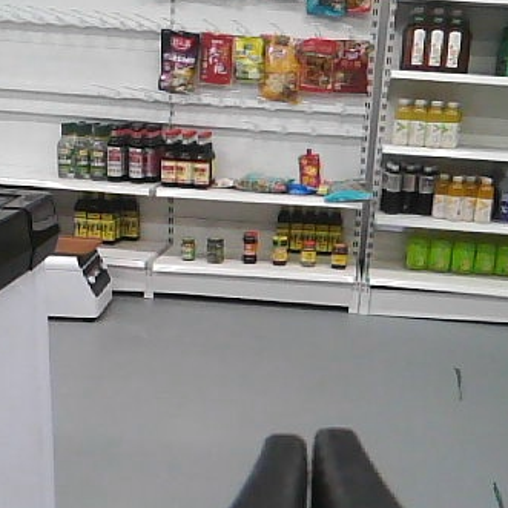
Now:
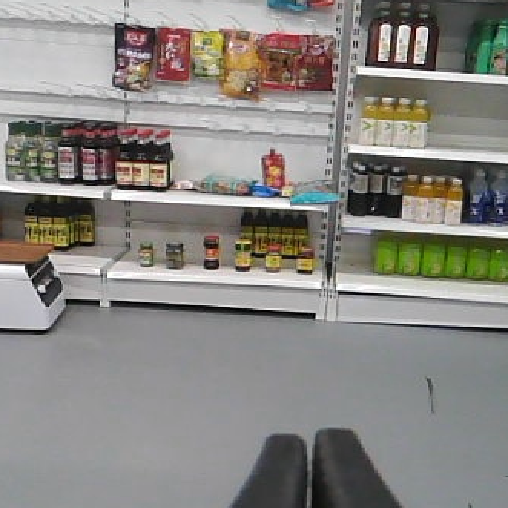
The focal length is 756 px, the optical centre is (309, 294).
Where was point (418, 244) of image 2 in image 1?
[449, 241]
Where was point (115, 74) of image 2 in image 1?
[161, 77]
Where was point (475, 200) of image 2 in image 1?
[504, 199]
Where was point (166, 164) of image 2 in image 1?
[208, 163]
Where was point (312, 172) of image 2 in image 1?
[347, 171]
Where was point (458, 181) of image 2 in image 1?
[488, 181]
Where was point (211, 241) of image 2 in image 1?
[249, 237]
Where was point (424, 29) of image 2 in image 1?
[456, 34]
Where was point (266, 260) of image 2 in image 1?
[301, 255]
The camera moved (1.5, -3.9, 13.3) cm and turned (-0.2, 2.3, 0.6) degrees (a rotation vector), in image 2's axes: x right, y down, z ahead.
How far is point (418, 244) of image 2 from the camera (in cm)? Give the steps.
Same point in image 1: (449, 241)
Lens distortion: small
Without the rotation = (449, 241) rotated by (0.2, -2.3, -0.6) degrees = (417, 237)
Shift in y = 237 − 244 = -7 px, too small to triangulate
Depth by eye ≈ 319.9 cm
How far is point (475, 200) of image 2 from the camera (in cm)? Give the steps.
Same point in image 1: (504, 199)
Lens distortion: small
Without the rotation = (504, 199) rotated by (0.2, -2.3, -0.6) degrees = (471, 195)
Shift in y = 195 − 200 = -5 px, too small to triangulate
Depth by eye ≈ 307.8 cm
